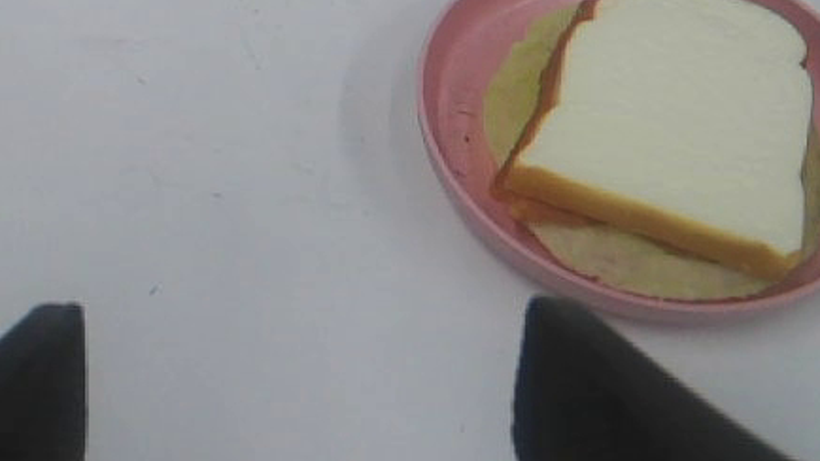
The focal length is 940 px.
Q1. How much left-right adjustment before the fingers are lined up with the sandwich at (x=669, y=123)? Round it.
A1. Right: 16 centimeters.

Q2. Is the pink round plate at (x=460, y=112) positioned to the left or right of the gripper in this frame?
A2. Right.

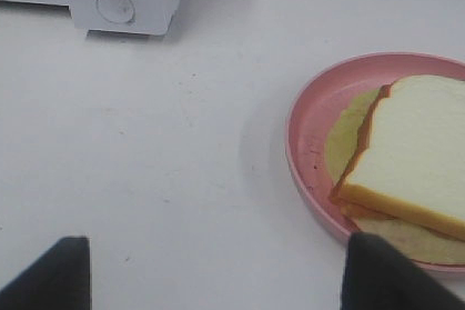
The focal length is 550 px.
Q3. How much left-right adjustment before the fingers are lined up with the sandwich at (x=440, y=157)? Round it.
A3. Right: 16 centimeters.

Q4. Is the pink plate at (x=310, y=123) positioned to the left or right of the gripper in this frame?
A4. Right.

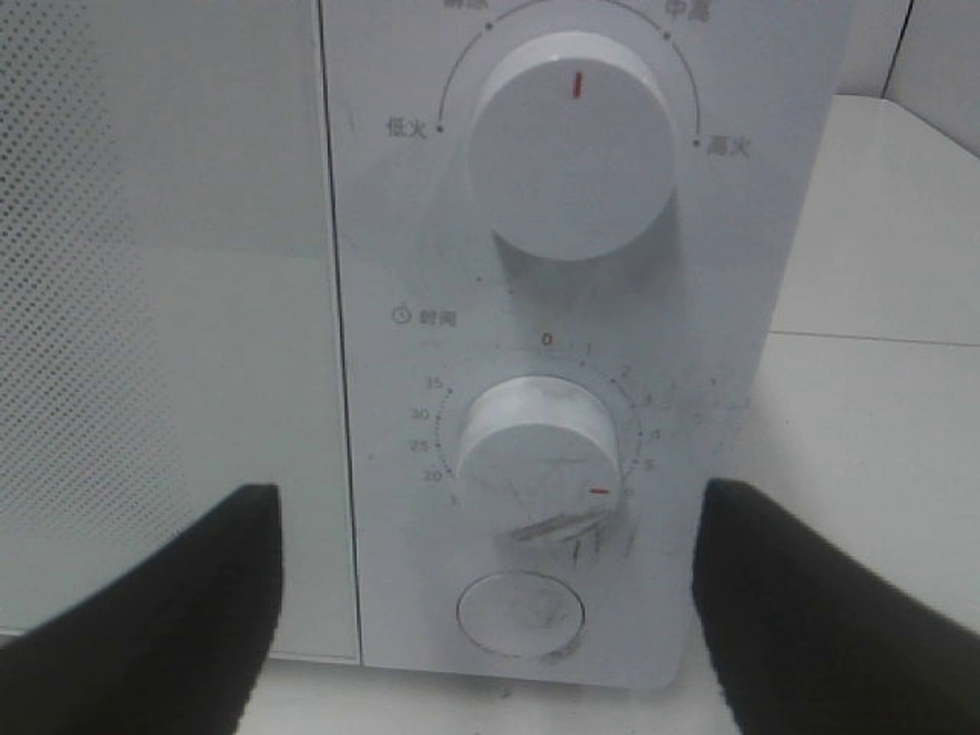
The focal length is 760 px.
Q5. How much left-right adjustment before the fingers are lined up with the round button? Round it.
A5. Right: 1 centimeter.

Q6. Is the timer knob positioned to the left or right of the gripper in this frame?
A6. Right.

